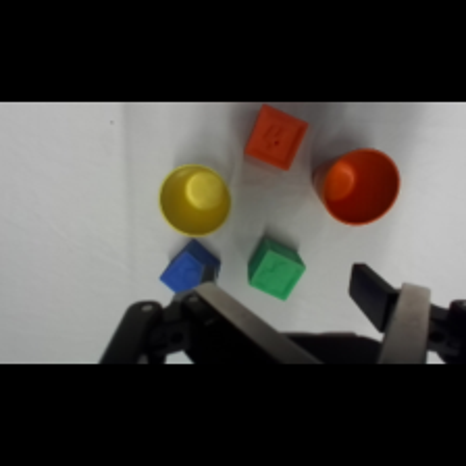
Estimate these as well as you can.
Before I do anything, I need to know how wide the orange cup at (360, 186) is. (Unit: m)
0.099 m
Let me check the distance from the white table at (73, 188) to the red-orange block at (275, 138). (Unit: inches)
11.1 in
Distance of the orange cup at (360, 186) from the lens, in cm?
32.3 cm
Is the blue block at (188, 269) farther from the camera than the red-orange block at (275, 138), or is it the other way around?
The blue block
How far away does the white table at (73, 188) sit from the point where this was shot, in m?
0.349 m
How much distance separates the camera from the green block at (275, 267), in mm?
321 mm
